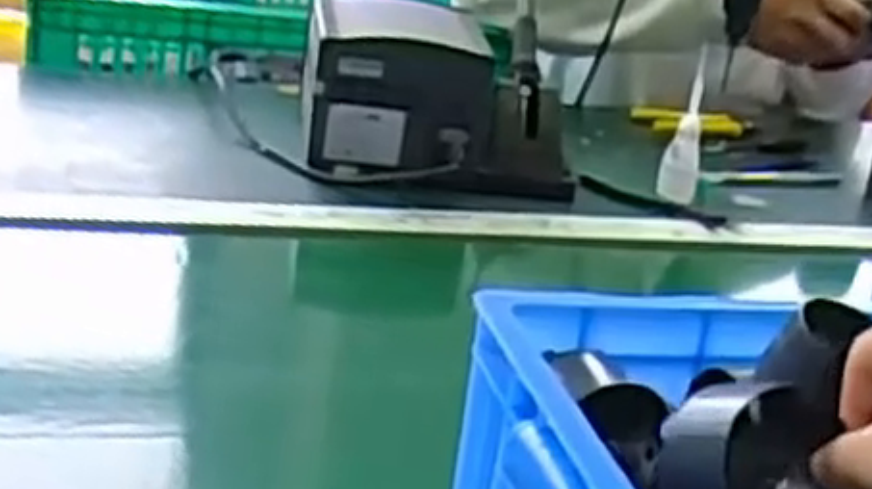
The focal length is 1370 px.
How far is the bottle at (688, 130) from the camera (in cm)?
104.1
